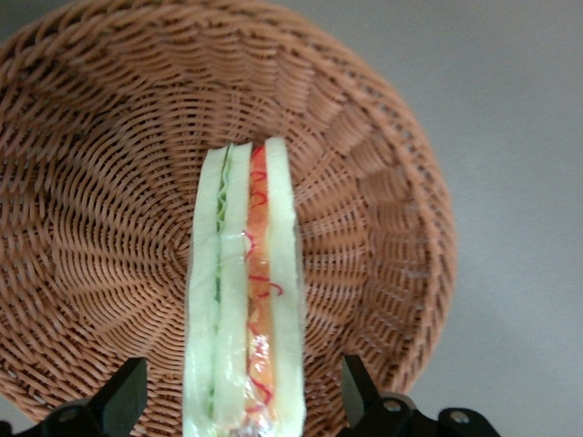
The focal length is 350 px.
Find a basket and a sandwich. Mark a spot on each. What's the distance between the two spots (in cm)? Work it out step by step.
Basket: pixel (383, 174), depth ≈ 20.0 cm
Sandwich: pixel (244, 301), depth ≈ 15.1 cm
Difference in the image plane ≈ 9.4 cm
Depth difference = 20.0 − 15.1 = 4.9 cm
Distance = √(difference in the image plane² + depth difference²) = √(9.4² + 4.9²) = 10.6 cm
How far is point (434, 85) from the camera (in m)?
0.224
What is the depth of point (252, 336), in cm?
14.6
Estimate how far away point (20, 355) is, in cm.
22.6
